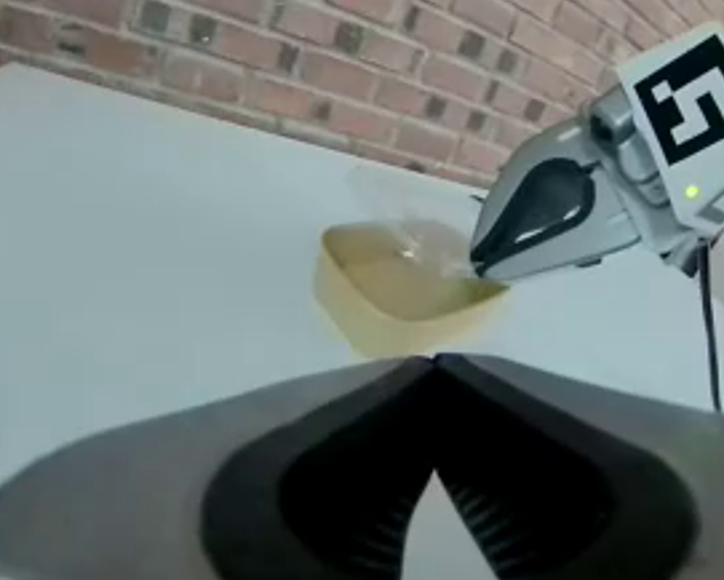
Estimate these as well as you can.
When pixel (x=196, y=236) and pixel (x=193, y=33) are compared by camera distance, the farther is pixel (x=193, y=33).
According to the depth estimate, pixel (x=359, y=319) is 28 cm from the camera.
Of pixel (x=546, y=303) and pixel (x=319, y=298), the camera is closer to pixel (x=319, y=298).
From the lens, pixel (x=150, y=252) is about 30 cm away.
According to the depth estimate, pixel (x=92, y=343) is 23 cm from the camera.
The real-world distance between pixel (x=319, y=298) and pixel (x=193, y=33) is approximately 41 cm.
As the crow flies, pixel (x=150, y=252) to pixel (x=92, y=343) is 9 cm.
